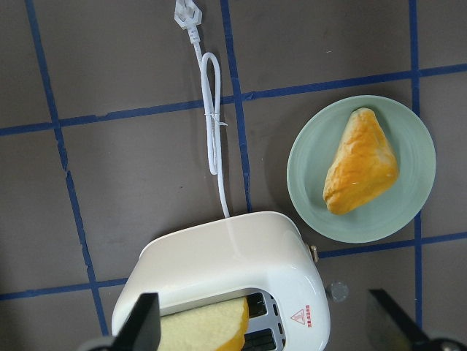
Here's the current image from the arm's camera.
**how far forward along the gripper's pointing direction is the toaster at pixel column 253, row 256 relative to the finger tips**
189mm.

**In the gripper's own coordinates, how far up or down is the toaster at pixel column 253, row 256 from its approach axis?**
Down by 43mm.

